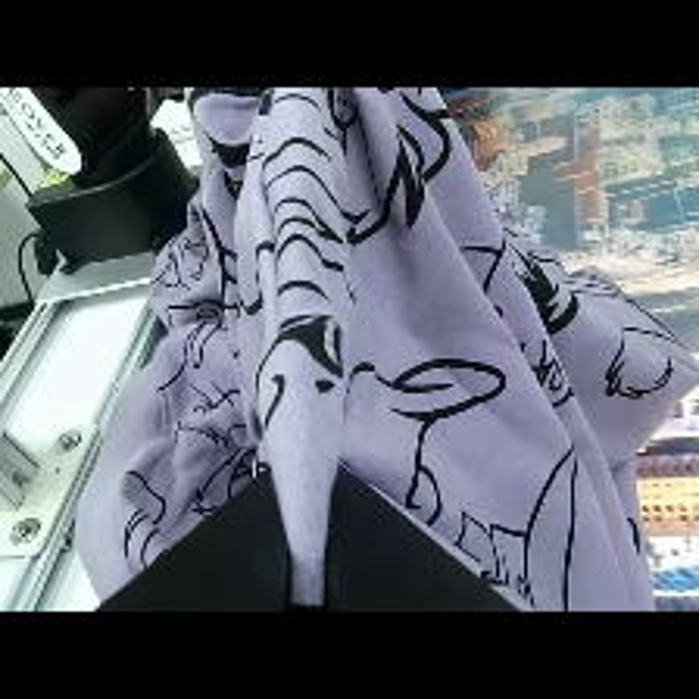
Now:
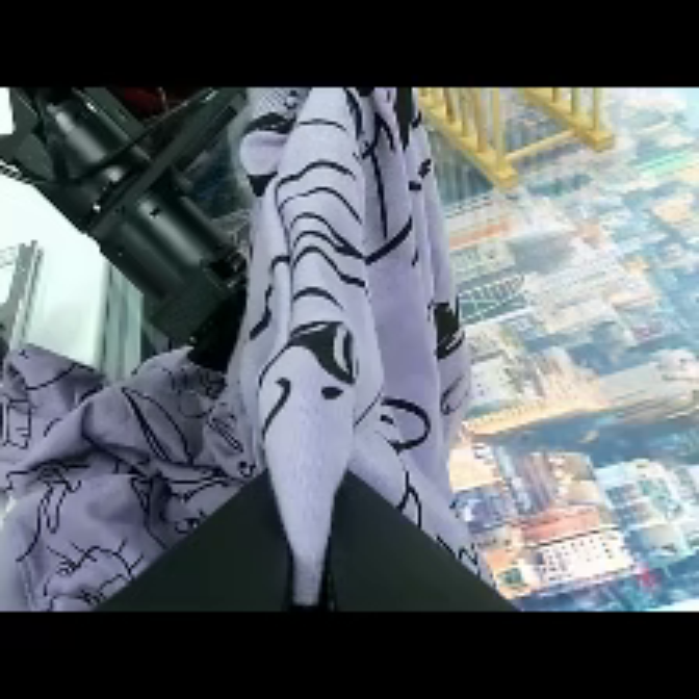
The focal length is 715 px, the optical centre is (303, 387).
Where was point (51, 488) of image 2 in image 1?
[201, 325]
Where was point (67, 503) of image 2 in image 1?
[213, 342]
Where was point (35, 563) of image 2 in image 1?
[175, 396]
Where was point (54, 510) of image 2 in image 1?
[199, 347]
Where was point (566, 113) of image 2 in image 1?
out of view
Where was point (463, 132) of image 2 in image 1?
out of view
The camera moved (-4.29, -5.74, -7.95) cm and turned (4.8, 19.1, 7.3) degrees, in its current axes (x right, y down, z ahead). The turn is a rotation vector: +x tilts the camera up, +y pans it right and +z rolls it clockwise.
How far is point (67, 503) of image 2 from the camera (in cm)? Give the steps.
In image 1: (213, 342)
Lens distortion: small
Without the rotation = (213, 342) rotated by (-4.8, -19.1, -7.3) degrees = (-51, 430)
Parallax in x = -51 − 67 = -118 px
Pixels from centre = -51 − 303 = -354 px
Depth = (focal length × move right − pixels from centre × move ahead) / parallax = (715 × (-4.29) − (-354) × (-7.95)) / (-118) = (-3067.35 − 2814.3) / (-118) = -5881.65 / (-118) = 49.8 cm
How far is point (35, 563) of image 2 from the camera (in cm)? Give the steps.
In image 1: (175, 396)
Lens distortion: small
Without the rotation = (175, 396) rotated by (-4.8, -19.1, -7.3) degrees = (-92, 497)
Parallax in x = -92 − 35 = -127 px
Pixels from centre = -92 − 303 = -395 px
Depth = (focal length × move right − pixels from centre × move ahead) / parallax = (715 × (-4.29) − (-395) × (-7.95)) / (-127) = (-3067.35 − 3140.25) / (-127) = -6207.6 / (-127) = 48.9 cm
